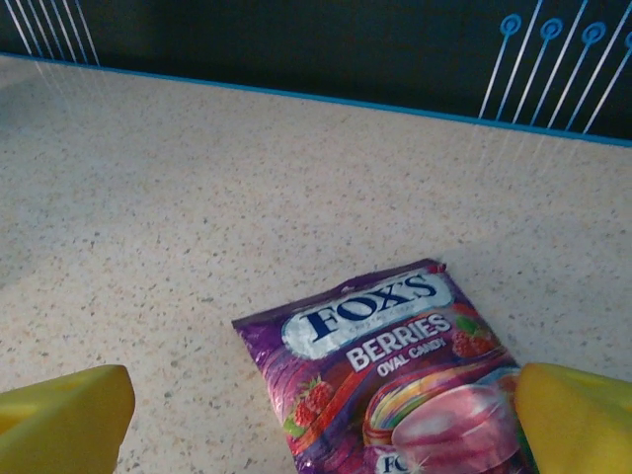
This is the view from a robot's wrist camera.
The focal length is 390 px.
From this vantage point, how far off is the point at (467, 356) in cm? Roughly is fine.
Approximately 18 cm
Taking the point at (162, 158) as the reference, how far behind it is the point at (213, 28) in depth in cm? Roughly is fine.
Approximately 9 cm
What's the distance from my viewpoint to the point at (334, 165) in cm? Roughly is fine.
Approximately 35 cm
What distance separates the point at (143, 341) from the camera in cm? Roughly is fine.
Approximately 22 cm
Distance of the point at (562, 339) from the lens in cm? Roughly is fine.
Approximately 23 cm
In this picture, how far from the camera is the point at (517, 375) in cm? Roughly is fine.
Approximately 18 cm
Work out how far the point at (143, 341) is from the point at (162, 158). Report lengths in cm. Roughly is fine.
Approximately 19 cm
